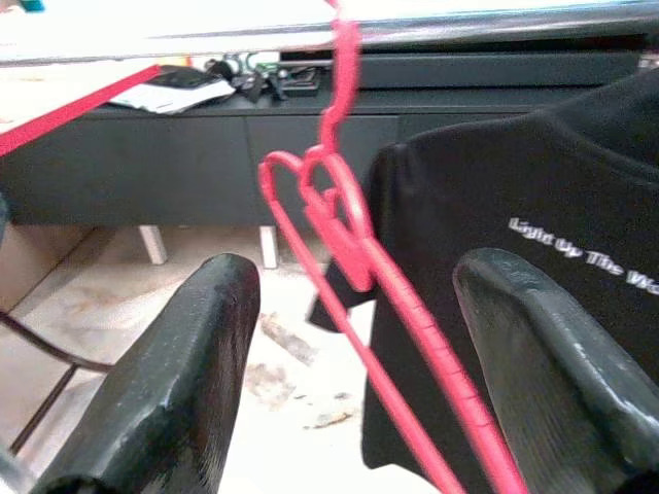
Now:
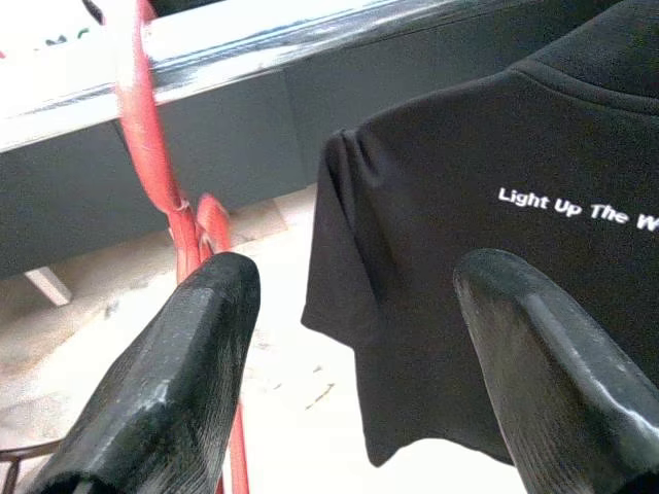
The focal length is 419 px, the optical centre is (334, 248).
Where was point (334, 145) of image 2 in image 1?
[383, 155]
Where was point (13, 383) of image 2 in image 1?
[98, 311]
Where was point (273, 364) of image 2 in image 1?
[303, 376]
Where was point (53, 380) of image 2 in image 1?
[125, 319]
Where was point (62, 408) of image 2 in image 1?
[123, 344]
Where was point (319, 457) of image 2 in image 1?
[312, 477]
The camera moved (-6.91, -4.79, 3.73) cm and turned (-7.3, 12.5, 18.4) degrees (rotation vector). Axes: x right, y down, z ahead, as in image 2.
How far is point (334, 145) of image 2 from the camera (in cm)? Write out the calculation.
In image 1: (383, 155)
Lens distortion: small
Corrected for the turn = (383, 155) rotated by (7.3, -12.5, -18.4) degrees = (251, 101)
Disparity in x = 251 - 334 = -83 px
Pixels from centre = 251 - 334 = -83 px
Depth = (focal length * move right - pixels from centre * move ahead) / disparity = (419 * (-6.91) - (-83) * 3.73) / (-83) = (-2895.29 - (-309.59)) / (-83) = -2585.7 / (-83) = 31.2 cm
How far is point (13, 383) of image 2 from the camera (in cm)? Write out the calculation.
In image 1: (98, 311)
Lens distortion: small
Corrected for the turn = (98, 311) rotated by (7.3, -12.5, -18.4) degrees = (-2, 360)
Disparity in y = 360 - 383 = -23 px
Pixels from centre = 360 - 248 = 112 px
Depth = (focal length * move down - pixels from centre * move ahead) / disparity = (419 * (-4.79) - 112 * 3.73) / (-23) = (-2007.01 - 417.76) / (-23) = -2424.77 / (-23) = 105.4 cm
